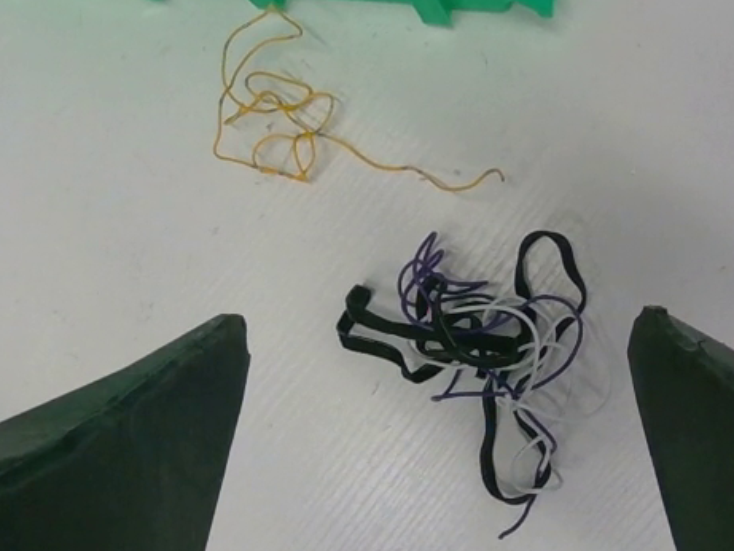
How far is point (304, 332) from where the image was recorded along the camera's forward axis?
0.344 metres

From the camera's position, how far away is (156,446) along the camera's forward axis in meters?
0.108

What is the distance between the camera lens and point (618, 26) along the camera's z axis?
29.9 cm

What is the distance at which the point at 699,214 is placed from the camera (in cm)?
28.5

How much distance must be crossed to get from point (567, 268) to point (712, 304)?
0.064m

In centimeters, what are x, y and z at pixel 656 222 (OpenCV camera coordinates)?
(12.8, -2.3, 29.1)

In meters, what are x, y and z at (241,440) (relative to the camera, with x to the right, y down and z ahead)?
(-0.061, 0.081, 0.353)

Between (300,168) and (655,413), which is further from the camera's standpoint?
(300,168)

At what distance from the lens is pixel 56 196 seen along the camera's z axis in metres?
0.395

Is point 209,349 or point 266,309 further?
point 266,309

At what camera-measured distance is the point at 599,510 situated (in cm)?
29.6

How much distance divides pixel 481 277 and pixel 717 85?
136mm

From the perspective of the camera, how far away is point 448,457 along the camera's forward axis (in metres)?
0.319

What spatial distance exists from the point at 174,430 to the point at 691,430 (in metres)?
0.084

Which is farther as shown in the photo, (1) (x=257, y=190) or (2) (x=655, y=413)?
(1) (x=257, y=190)

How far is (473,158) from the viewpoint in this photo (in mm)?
319

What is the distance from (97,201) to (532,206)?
233 millimetres

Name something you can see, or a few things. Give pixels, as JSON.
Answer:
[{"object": "yellow-orange wire", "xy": [284, 110]}]
